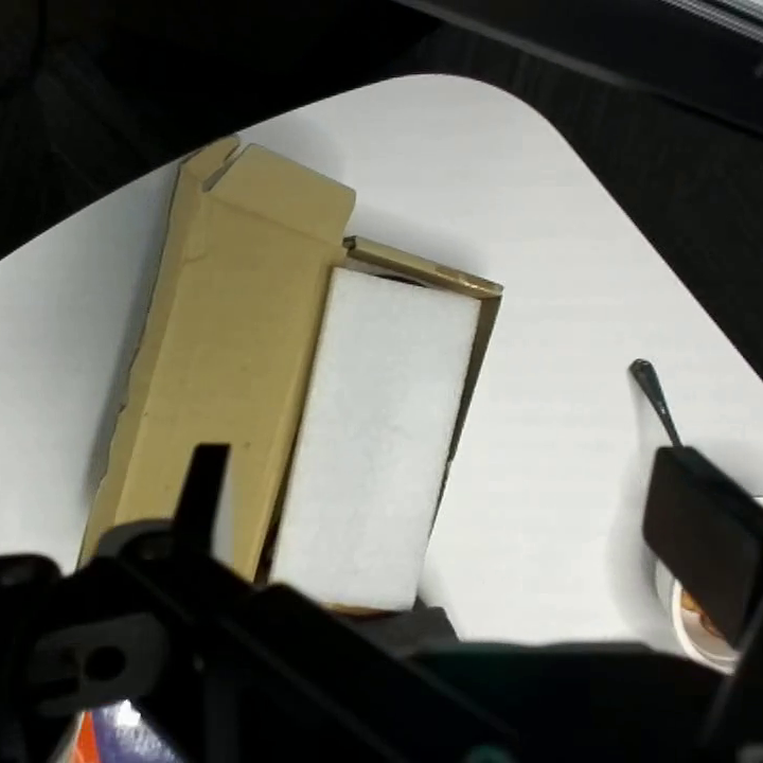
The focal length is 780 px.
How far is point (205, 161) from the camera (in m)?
0.45
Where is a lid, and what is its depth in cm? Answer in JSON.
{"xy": [237, 338], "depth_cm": 49.4}
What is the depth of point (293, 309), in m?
0.51
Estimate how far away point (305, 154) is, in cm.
55.4
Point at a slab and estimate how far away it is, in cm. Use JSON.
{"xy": [385, 433], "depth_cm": 54.1}
